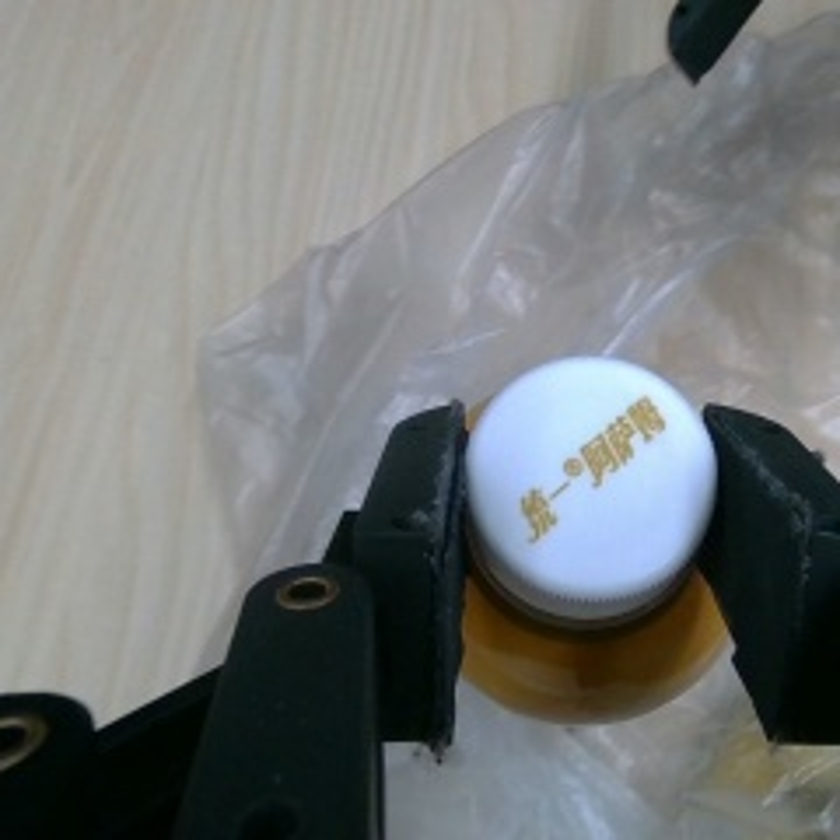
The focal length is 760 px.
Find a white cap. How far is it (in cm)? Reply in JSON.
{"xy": [593, 467], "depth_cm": 9.2}
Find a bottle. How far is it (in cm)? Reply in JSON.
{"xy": [593, 624], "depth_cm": 9.6}
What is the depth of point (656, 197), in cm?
29.1
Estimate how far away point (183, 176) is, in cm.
31.4
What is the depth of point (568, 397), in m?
0.096
